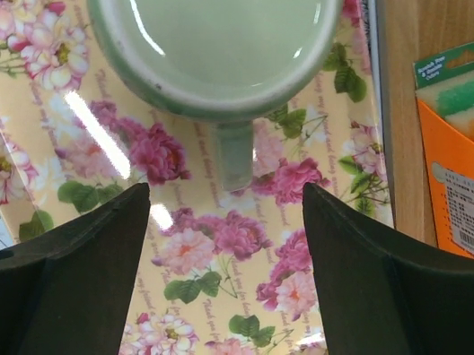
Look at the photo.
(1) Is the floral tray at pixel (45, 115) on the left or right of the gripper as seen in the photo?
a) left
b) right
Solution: a
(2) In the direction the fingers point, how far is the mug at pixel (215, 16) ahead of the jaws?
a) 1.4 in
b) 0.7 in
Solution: b
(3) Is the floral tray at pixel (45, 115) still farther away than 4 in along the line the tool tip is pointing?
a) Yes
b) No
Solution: b
